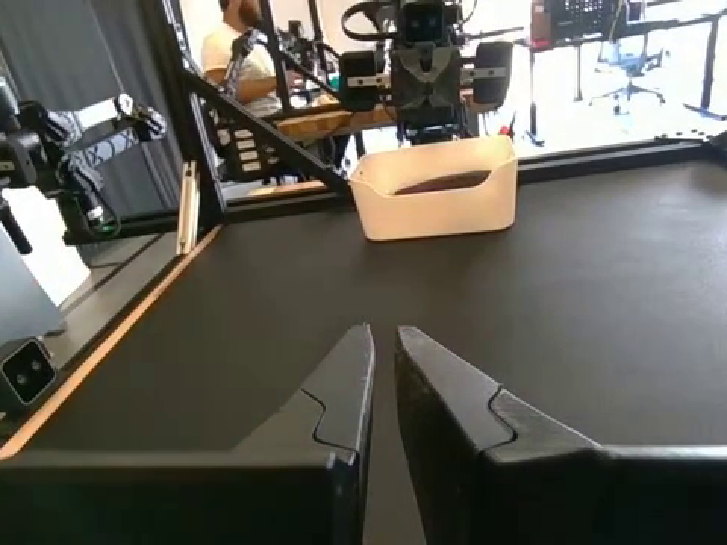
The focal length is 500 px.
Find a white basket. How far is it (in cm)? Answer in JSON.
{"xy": [474, 209], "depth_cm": 58.0}
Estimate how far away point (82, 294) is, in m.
3.072
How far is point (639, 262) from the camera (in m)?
0.464
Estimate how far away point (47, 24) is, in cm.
301.3
